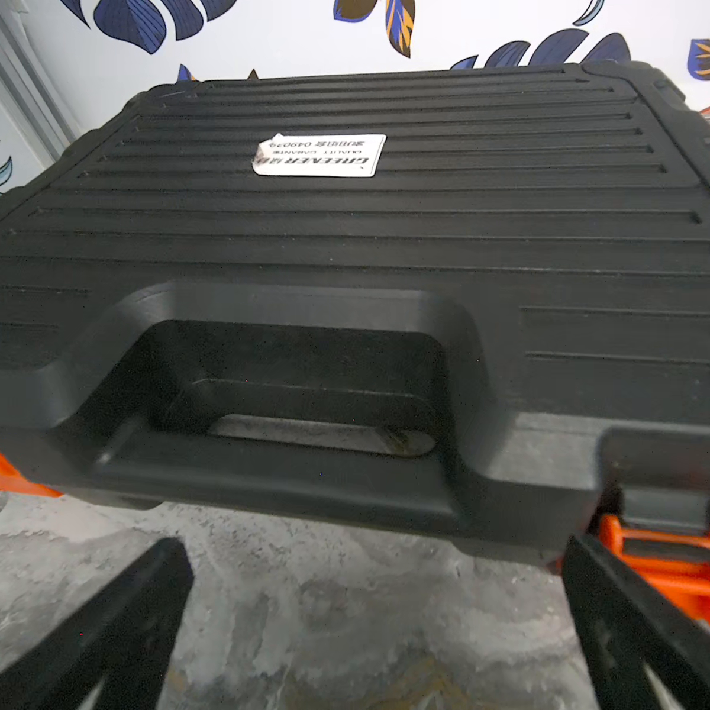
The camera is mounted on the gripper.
(1) How far must I push the gripper forward so the fingertips line up with the large black tool case at column 370, row 245?
Solution: 8.1 cm
(2) In the image from the wrist camera, what shift lines the gripper up on the large black tool case at column 370, row 245?
Solution: left: 0.2 cm, then up: 5.0 cm
